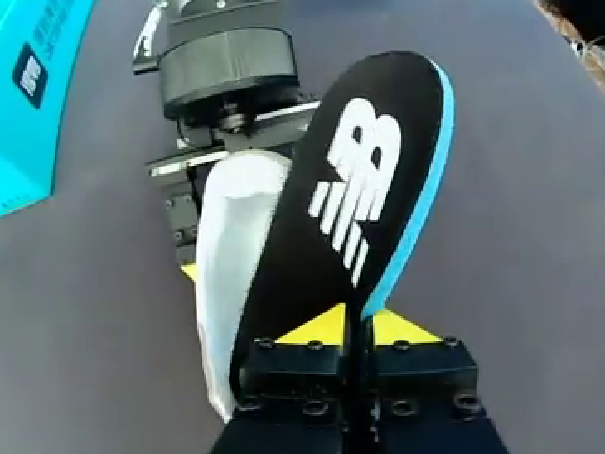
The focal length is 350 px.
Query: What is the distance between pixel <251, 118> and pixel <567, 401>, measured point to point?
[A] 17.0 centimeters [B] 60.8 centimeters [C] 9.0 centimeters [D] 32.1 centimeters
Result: [D] 32.1 centimeters
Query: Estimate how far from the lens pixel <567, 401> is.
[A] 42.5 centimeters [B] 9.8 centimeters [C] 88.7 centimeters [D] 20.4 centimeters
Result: [D] 20.4 centimeters
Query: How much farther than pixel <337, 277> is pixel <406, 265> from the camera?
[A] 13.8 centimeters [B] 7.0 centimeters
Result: [A] 13.8 centimeters
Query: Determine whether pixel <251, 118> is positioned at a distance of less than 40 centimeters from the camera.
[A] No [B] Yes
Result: [B] Yes
